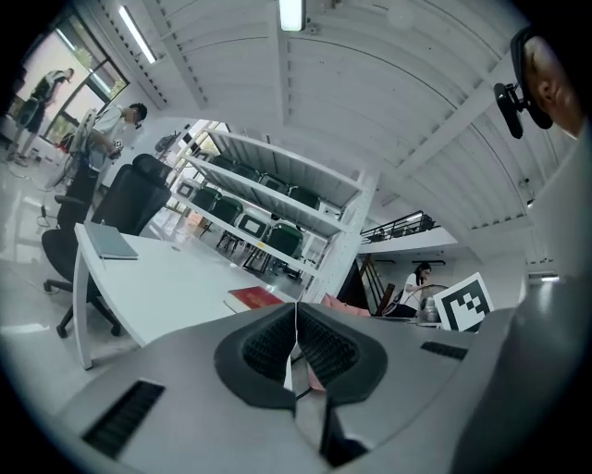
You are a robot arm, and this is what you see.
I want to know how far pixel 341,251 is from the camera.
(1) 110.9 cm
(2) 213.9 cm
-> 1
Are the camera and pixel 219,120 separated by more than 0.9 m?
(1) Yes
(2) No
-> 1
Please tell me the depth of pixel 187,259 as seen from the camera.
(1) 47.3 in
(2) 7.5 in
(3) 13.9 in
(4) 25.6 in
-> 4
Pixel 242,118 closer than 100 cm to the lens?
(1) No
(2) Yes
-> 1
